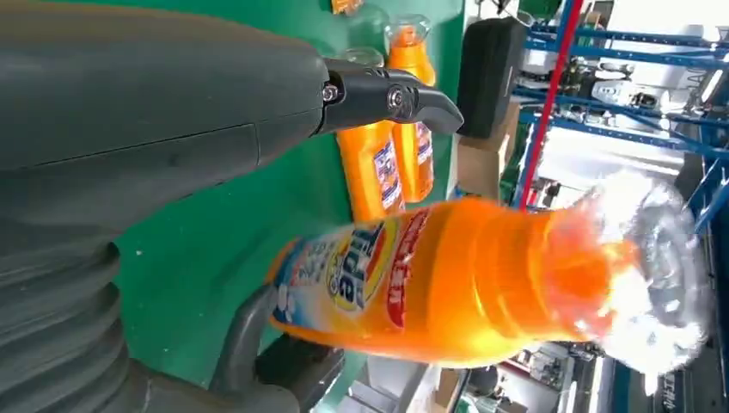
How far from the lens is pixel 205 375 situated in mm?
389

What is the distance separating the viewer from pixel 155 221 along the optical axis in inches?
11.30
